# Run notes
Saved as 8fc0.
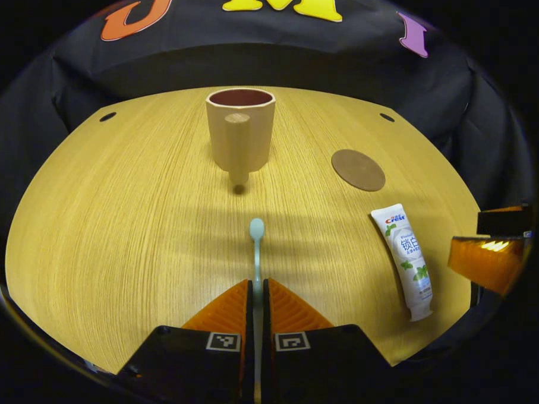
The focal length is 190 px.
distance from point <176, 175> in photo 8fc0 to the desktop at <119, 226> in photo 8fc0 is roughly 0.104 meters
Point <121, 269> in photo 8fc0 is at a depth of 0.140 meters.
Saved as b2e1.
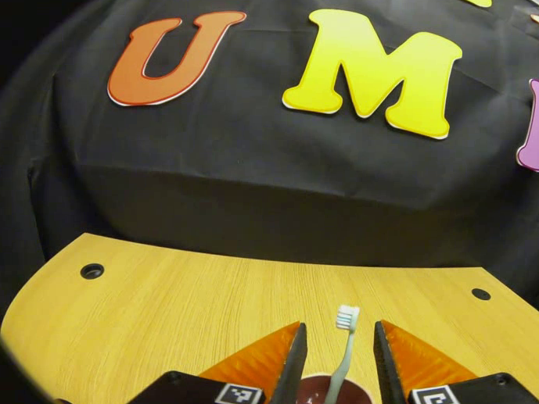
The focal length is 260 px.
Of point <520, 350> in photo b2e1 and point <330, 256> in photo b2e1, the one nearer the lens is point <520, 350> in photo b2e1.
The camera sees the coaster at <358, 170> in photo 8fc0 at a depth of 0.255 meters.
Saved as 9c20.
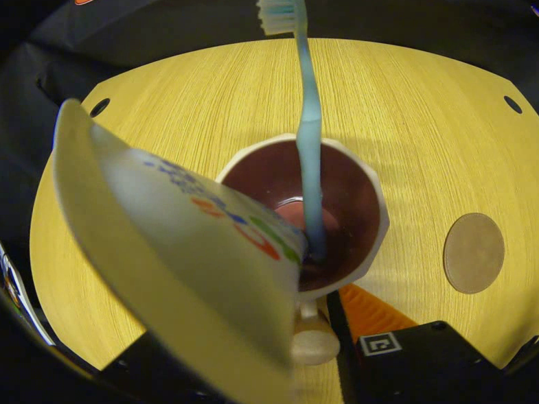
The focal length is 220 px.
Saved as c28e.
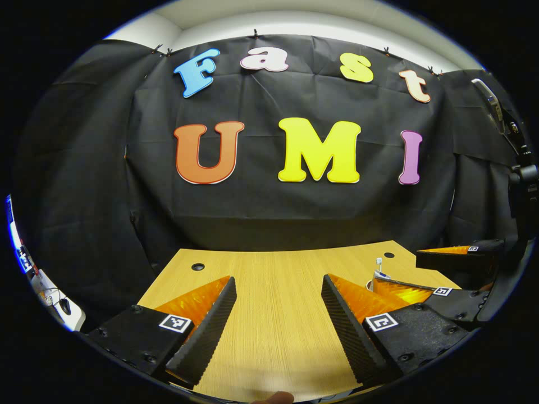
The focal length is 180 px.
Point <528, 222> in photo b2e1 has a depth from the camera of 0.389 meters.
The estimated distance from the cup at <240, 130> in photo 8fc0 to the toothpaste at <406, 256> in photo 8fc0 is 0.213 meters.
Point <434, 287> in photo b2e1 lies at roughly 0.387 meters from the camera.
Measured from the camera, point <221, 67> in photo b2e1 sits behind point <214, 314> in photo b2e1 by 0.094 meters.
